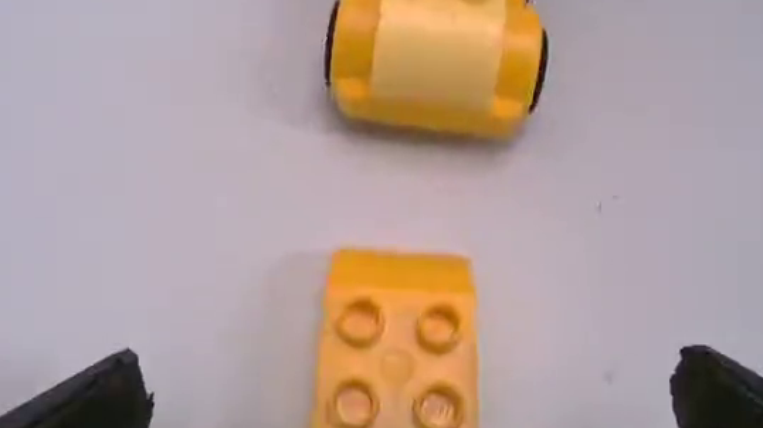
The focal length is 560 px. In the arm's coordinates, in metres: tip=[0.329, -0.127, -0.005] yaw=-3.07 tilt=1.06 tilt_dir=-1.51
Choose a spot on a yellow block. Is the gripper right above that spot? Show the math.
Yellow block: at (394, 414)
Spot straight below the gripper: (411, 396)
Gap right in the picture ≈ -0.003 m
Gap up in the picture ≈ -0.003 m
Picture right, in the arm's axes = (cos(yaw), sin(yaw)) = (cos(-3.07), sin(-3.07)) = (-0.997, -0.072)
Picture up, in the arm's axes = (-sin(yaw), cos(yaw)) = (0.072, -0.997)
Move = gap right * picture right + gap up * picture up = -0.003 * (-0.997, -0.072) + (-0.003) * (0.072, -0.997) = (0.003, 0.003) m
Target = tip + move = (0.329, -0.127) + (0.003, 0.003) = (0.332, -0.124) m
Distance to move = sqrt(0.003^2 + 0.003^2) = 0.004 m
Lined up (within 0.02 m)? 0.004 < 0.02, so yes
